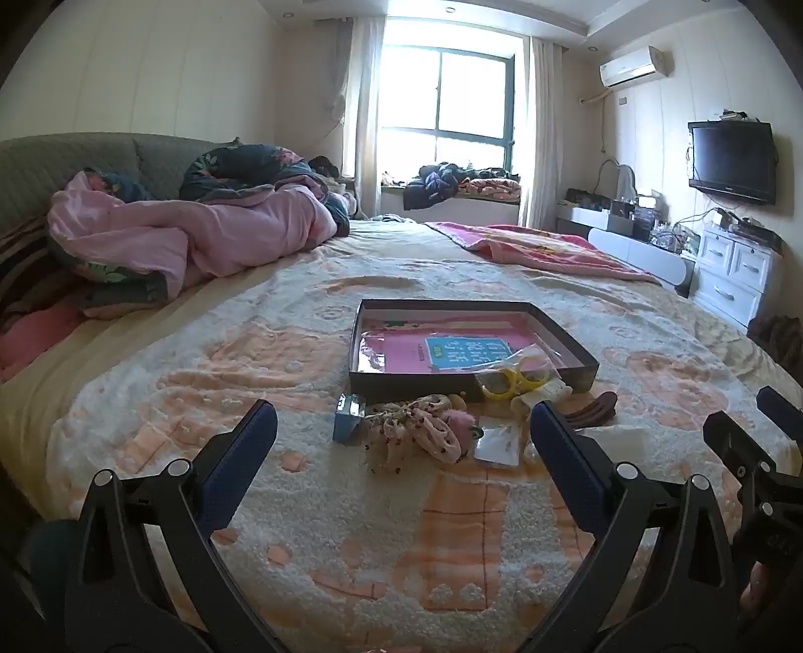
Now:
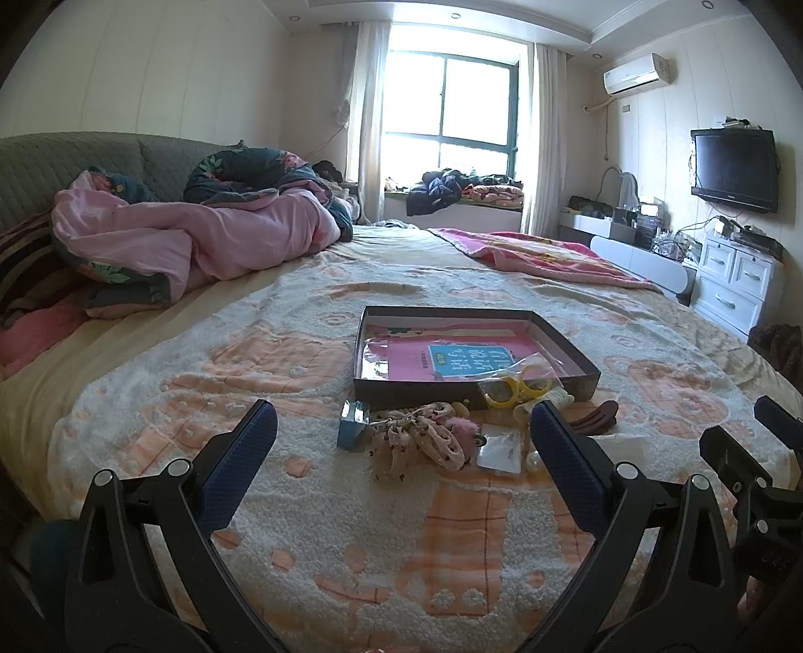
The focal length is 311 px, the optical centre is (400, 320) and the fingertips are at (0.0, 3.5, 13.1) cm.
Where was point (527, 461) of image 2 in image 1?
[525, 453]
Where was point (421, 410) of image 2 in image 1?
[417, 403]
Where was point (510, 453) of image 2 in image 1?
[508, 445]
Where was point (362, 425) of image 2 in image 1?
[358, 418]
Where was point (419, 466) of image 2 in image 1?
[415, 459]
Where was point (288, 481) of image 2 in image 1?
[284, 476]
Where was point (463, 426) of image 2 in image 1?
[460, 418]
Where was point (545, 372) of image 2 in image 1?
[543, 364]
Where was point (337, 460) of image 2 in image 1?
[332, 454]
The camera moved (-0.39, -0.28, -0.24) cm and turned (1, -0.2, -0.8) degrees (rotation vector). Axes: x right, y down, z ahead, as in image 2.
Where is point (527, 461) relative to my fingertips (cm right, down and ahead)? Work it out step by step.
Same point in image 1: (525, 453)
Lens distortion: too large to triangulate
Depth by eye ≈ 23.5 cm
Right of the camera ≈ 11.1 cm
Down from the camera ≈ 12.3 cm
Offset = (right, down, depth) − fingertips = (11.1, 12.3, 23.5) − (0.0, 3.5, 13.1) = (11.1, 8.8, 10.4) cm
Would the fingertips close on that exact spot? no
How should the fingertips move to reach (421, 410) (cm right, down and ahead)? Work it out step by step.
Same point in image 1: (417, 403)
Lens distortion: small
Corrected for the turn = (417, 403) rotated by (-1, 0.2, 0.8) degrees = (417, 409)
Parallax in x = 417 − 421 = -4 px, too small to triangulate
Depth by eye ≈ 25.4 cm
Right of the camera ≈ 1.8 cm
Down from the camera ≈ 7.6 cm
Offset = (right, down, depth) − fingertips = (1.8, 7.6, 25.4) − (0.0, 3.5, 13.1) = (1.8, 4.1, 12.3) cm
Would the fingertips close on that exact spot? no
